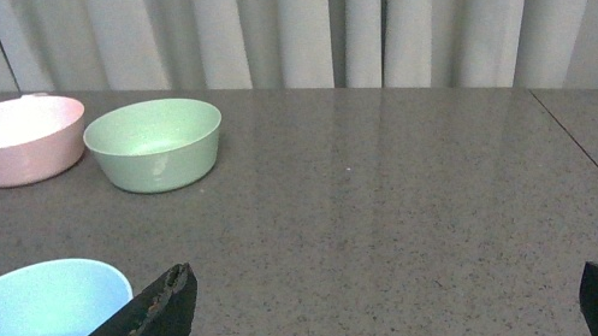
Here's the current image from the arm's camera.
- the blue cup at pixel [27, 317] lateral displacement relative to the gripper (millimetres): left 150
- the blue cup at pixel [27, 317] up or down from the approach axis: down
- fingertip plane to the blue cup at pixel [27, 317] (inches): 3.0
